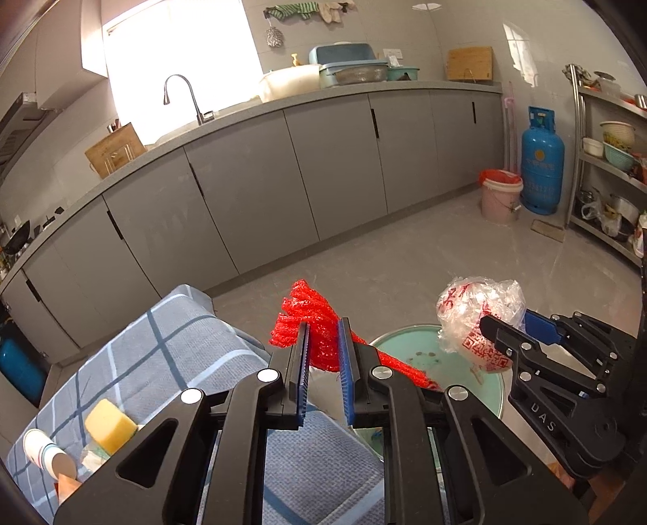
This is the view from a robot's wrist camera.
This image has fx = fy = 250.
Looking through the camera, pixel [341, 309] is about 38.0 inches away.
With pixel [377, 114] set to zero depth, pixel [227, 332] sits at -27.3 inches.
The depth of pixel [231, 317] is 41.5 inches.
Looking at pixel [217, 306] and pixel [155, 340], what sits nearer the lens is pixel [155, 340].
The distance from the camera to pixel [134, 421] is 7.5 inches.
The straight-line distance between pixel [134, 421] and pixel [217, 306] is 38.8 inches.
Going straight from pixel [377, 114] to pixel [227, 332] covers 44.2 inches.
